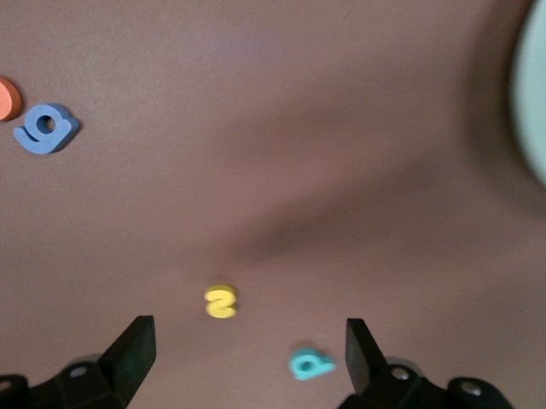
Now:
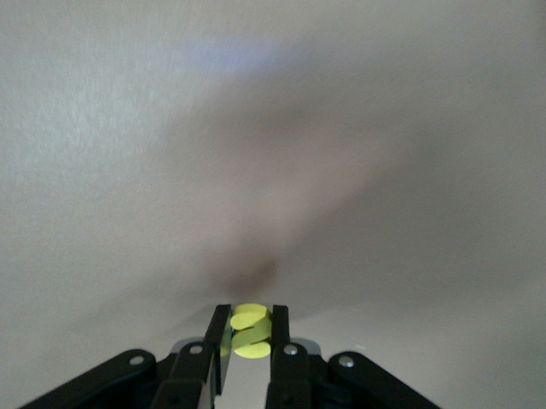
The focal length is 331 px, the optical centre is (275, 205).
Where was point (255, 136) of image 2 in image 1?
[265, 191]
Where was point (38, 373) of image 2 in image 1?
[100, 329]
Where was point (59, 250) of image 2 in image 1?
[127, 249]
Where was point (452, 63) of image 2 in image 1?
[398, 158]
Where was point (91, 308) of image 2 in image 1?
[142, 289]
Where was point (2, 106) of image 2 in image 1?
[106, 157]
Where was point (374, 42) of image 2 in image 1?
[348, 140]
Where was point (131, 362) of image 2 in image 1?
on the gripper
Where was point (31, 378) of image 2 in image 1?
[94, 332]
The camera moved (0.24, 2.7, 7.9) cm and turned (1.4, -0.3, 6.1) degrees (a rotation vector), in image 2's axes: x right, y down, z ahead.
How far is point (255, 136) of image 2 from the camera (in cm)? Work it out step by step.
Match in image 1: (265, 191)
Lens distortion: small
Without the rotation = (265, 191) rotated by (-1.4, 0.3, -6.1) degrees = (266, 200)
Parallax in y = 200 − 136 = 64 px
Pixels from centre = 200 − 205 = -5 px
Depth = (focal length × move down − pixels from centre × move ahead) / parallax = (331 × 2.7 − (-5) × 7.9) / 64 = (893.7 − (-39.5)) / 64 = 933.2 / 64 = 14.6 cm
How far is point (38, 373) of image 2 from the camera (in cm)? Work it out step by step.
Match in image 1: (100, 329)
Lens distortion: small
Without the rotation = (100, 329) rotated by (-1.4, 0.3, -6.1) degrees = (115, 356)
Parallax in x = 115 − 38 = 77 px
Pixels from centre = 115 − 275 = -160 px
Depth = (focal length × move right − pixels from centre × move ahead) / parallax = (331 × 0.24 − (-160) × 7.9) / 77 = (79.44 − (-1264)) / 77 = 1343.44 / 77 = 17.4 cm
